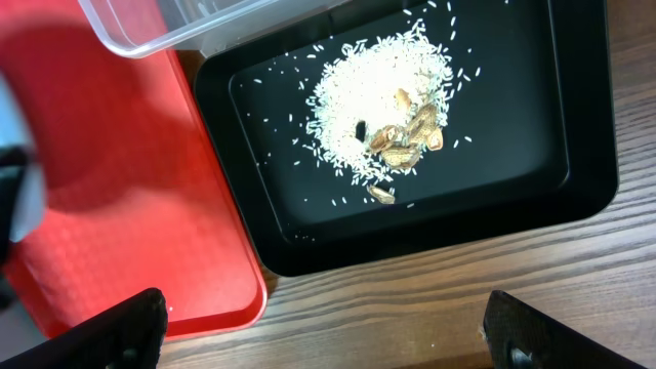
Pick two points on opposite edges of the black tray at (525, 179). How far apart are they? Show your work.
Real span ≈ 27.1 cm
Opposite edges: (220, 158), (610, 82)
Span in the image = √((610 - 220)² + (158 - 82)²) = 397 px
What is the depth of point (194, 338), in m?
0.38
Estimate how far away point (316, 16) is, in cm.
23.8
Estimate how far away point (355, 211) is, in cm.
29.6
